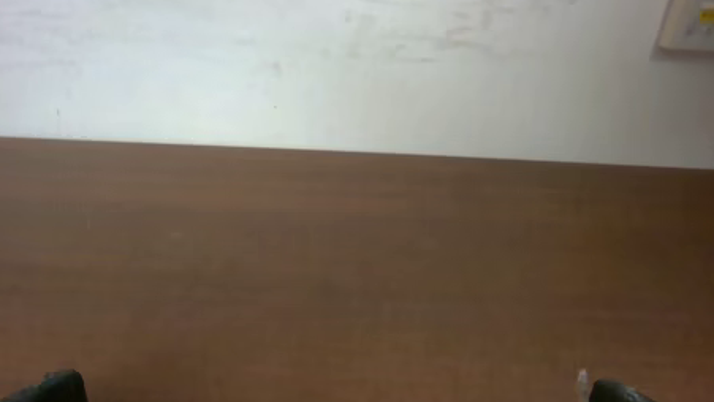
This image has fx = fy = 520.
Between point <35, 151> and point <334, 399>, the greater distance from the camera belongs to point <35, 151>.
Of point <385, 293> and point <512, 89>, the one in front from the camera's view is point <385, 293>.
A straight line from point <385, 293> to point <320, 398> would be 112 mm long.
Depth comparison of point <320, 398> and point <274, 95>: the farther is point <274, 95>.
Along the camera's viewing axis, point <361, 314> is 370 mm out.
